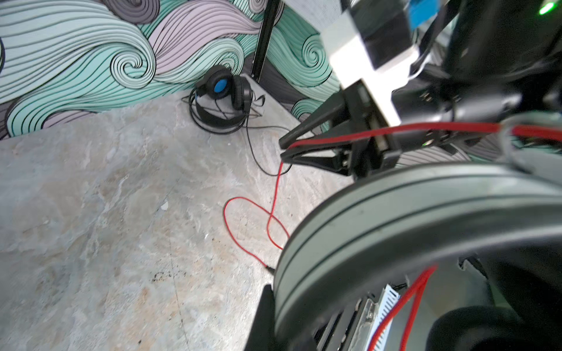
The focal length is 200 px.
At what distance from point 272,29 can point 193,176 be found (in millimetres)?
624

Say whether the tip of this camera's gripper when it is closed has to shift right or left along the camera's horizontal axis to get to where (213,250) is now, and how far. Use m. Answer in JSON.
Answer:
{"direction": "left", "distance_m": 0.138}

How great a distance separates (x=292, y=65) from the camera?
0.778 m

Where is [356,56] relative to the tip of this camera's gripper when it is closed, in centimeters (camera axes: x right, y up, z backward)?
(5.0, 12.2, -2.7)

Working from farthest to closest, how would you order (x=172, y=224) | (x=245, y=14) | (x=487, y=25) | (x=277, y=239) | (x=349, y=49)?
(x=245, y=14), (x=277, y=239), (x=172, y=224), (x=487, y=25), (x=349, y=49)

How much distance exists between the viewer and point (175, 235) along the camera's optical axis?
0.422 m

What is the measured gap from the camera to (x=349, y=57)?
0.398 ft

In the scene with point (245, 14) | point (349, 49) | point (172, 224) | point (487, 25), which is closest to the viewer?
point (349, 49)

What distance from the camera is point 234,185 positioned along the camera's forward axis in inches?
21.01

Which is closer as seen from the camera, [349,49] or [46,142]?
[349,49]

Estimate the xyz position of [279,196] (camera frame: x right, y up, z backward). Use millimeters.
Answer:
(8, -43, -565)

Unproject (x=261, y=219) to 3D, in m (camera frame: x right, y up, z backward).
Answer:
(-0.040, -0.095, -0.507)

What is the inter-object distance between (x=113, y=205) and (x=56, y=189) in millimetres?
105

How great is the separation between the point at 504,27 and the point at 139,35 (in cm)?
66.2

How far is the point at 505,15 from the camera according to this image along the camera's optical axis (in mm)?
133

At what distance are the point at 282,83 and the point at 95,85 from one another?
2.013ft

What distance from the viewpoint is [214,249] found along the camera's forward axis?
1.419 feet

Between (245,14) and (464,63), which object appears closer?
(464,63)

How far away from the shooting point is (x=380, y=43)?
11.8 cm

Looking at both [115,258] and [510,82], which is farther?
[115,258]

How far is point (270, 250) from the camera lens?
1.550ft

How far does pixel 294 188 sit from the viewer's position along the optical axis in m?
0.596

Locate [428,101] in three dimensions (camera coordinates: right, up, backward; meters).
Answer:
(0.141, 0.069, -0.184)

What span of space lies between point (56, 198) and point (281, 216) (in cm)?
47.0

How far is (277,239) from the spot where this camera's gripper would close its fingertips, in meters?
0.408

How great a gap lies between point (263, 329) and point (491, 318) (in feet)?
0.519

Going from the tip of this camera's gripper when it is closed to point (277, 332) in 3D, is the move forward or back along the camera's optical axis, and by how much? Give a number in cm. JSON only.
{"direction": "back", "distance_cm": 3.0}
